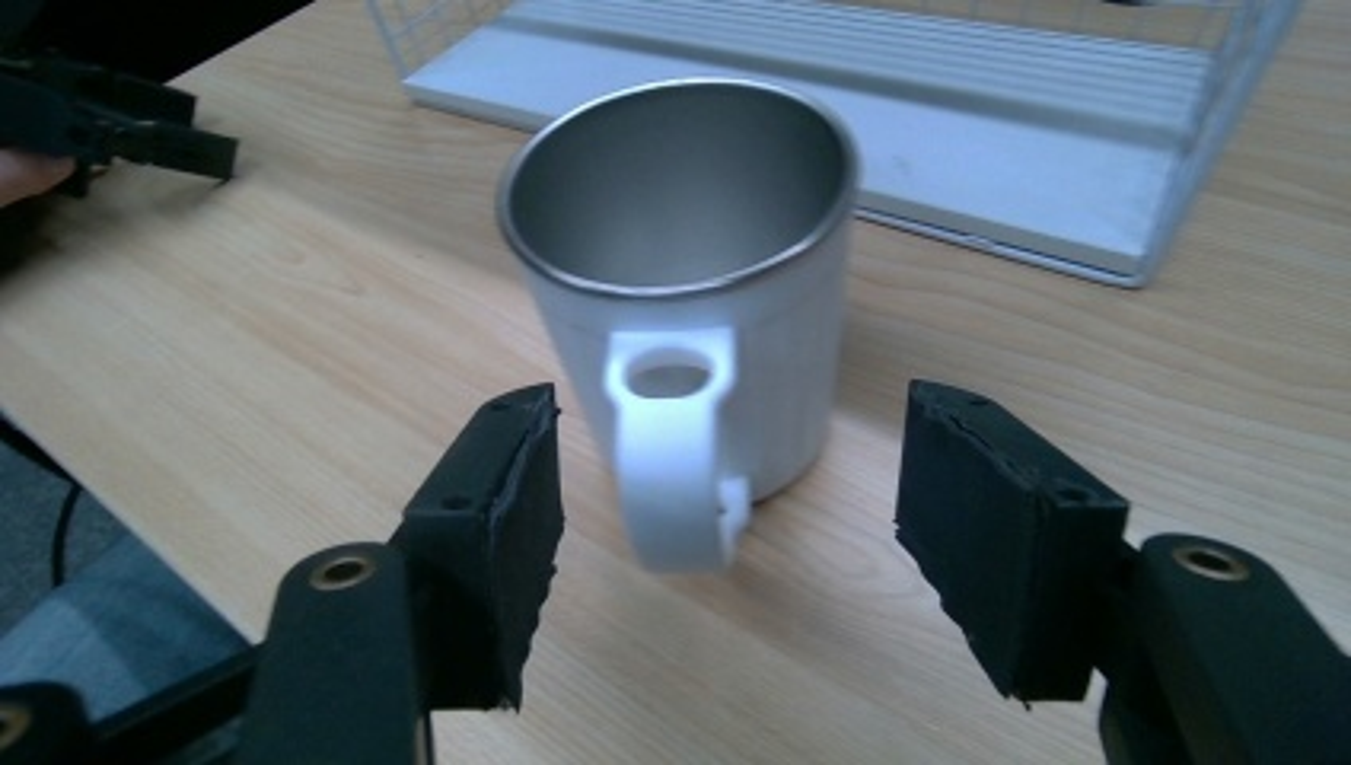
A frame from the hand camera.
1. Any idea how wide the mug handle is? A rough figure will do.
Approximately 2 cm.
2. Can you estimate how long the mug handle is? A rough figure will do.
Approximately 5 cm.
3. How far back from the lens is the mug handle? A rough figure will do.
Approximately 15 cm.
